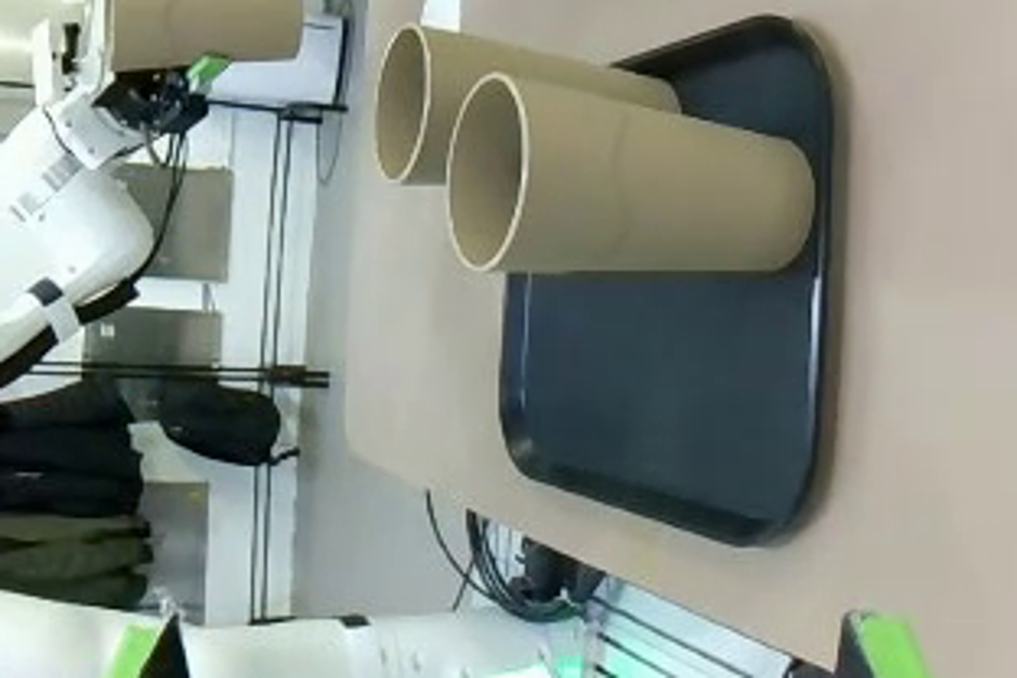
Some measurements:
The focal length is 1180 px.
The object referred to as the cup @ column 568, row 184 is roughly 171 millimeters long.
